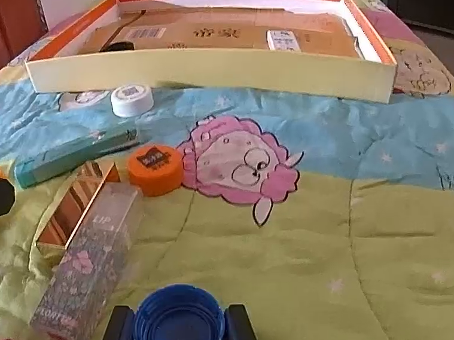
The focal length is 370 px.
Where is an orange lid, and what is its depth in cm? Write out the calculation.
Pixel: (156, 169)
Edge pixels: (128, 170), (183, 170)
Size in pixels = 183 - 128 = 55 px
Physical size ~ 2.9 cm
Distance from the camera = focal length * physical size / size in pixels = 370 * 2.9 / 55 = 19.5 cm
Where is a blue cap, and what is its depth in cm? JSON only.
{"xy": [179, 322], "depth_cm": 12.0}
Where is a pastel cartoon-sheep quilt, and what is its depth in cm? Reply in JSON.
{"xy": [382, 242], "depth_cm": 15.7}
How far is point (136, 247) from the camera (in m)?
0.172
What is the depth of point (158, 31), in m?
0.353
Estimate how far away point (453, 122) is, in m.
0.215
